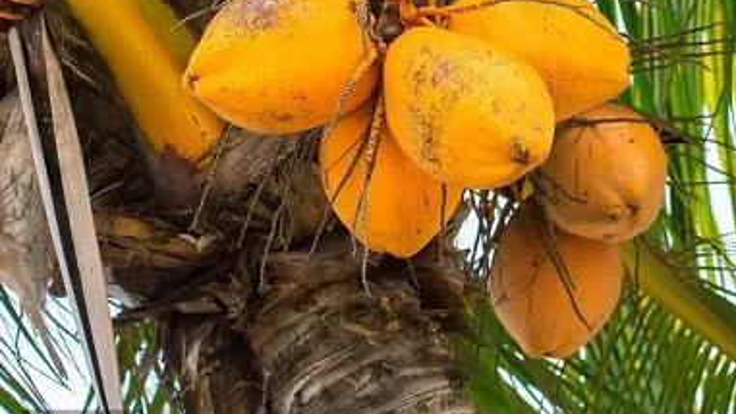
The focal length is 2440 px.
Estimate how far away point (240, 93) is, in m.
2.510
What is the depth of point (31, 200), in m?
2.849
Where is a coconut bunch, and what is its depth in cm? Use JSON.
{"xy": [439, 60], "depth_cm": 248.2}
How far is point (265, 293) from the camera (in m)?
3.003
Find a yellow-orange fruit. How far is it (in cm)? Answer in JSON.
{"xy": [283, 59], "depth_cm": 249.6}
